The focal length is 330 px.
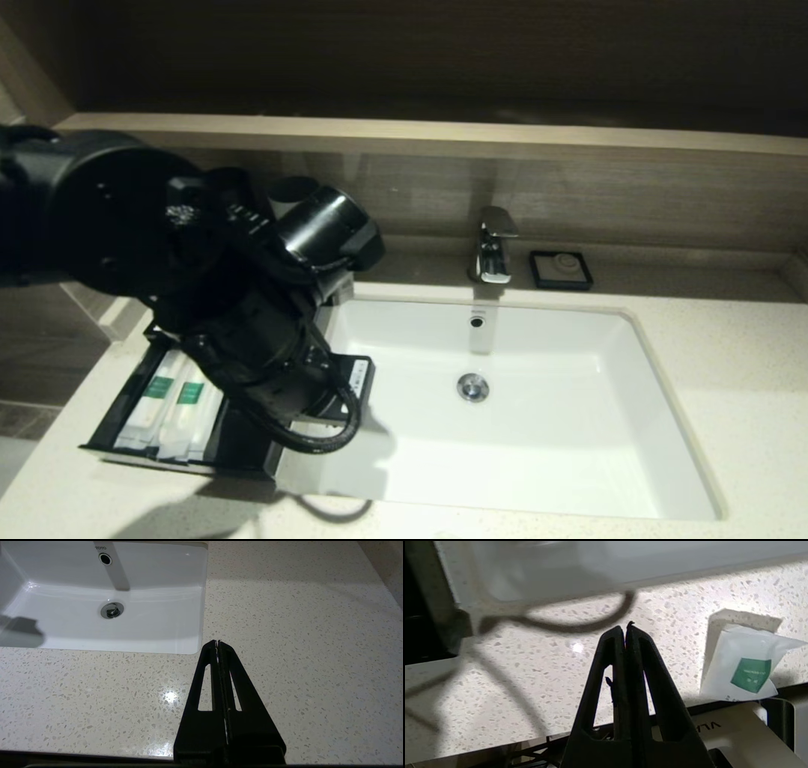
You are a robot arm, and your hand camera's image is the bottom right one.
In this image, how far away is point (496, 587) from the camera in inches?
8.61

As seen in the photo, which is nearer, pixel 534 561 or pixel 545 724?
pixel 534 561

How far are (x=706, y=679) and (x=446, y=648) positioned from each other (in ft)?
0.69

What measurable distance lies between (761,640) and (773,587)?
44 millimetres

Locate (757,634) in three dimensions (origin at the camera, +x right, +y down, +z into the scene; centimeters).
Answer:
(11.5, -1.5, 25.4)

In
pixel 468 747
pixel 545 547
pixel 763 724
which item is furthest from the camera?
pixel 763 724

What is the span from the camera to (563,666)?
26.0cm

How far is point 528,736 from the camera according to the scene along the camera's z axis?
29.5cm

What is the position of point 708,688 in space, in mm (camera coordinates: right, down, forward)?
(91, 30, 298)

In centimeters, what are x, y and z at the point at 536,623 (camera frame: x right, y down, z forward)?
(-5.0, -2.3, 23.6)

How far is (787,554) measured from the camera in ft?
0.85

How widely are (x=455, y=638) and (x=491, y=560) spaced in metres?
0.06

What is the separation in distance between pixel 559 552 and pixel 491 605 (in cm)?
6.1

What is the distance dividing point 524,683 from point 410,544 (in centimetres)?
12.4

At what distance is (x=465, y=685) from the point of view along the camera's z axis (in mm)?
252

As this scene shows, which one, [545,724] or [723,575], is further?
[545,724]

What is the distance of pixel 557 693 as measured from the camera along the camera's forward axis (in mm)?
273

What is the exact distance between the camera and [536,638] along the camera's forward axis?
0.795ft

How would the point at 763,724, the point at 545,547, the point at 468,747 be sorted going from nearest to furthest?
the point at 545,547, the point at 468,747, the point at 763,724

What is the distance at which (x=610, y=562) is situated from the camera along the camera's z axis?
0.804ft

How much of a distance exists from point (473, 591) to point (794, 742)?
1.384 feet

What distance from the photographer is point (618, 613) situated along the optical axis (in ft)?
0.81
